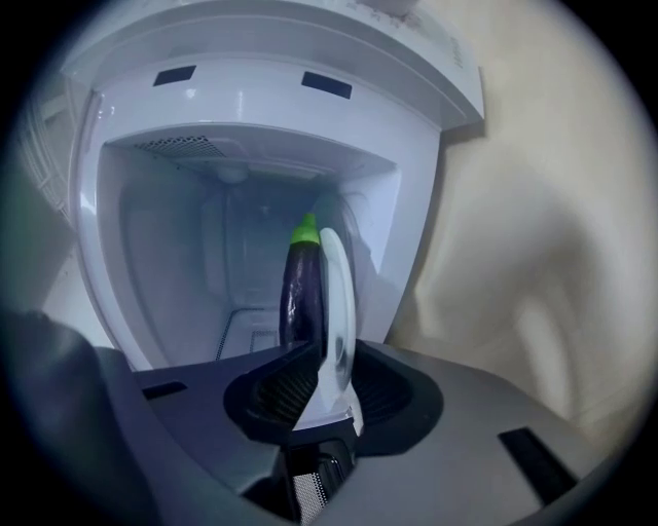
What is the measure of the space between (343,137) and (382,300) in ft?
0.40

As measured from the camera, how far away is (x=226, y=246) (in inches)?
11.34

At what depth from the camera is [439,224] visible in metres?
0.11

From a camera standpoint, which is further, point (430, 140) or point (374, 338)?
point (374, 338)

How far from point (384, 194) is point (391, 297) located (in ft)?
0.28

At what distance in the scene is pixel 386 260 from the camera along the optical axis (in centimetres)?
11.2

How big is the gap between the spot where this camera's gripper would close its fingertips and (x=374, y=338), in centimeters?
6.8

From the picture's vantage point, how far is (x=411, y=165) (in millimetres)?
85

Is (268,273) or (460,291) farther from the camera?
(268,273)

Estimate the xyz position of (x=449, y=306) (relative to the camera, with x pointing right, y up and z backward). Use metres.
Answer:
(0.090, -0.033, -0.101)

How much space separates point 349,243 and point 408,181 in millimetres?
79

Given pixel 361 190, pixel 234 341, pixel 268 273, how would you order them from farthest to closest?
pixel 268 273 → pixel 234 341 → pixel 361 190

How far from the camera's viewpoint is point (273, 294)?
1.210ft

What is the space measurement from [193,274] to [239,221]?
13.9 centimetres

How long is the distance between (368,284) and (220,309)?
0.32 meters

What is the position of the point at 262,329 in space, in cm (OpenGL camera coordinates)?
(-15.8, -14.9, -32.1)

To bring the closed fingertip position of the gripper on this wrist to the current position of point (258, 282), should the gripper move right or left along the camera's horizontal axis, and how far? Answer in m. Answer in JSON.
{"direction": "left", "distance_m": 0.167}

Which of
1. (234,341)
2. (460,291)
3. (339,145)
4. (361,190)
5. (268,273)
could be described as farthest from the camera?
(268,273)

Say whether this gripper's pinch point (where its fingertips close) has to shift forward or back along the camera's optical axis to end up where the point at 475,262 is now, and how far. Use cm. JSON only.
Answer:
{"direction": "back", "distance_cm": 2.3}

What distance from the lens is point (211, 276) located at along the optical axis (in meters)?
0.25

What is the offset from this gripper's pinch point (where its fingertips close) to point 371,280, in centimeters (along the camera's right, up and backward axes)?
(3.8, 3.9, -1.4)

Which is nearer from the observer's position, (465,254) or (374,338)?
(465,254)

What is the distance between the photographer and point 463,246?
0.09 m

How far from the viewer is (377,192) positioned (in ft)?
0.36

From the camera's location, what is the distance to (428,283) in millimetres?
121

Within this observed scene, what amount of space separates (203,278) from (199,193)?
0.460 feet

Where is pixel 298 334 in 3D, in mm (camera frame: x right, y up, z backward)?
(-28, -58, -120)
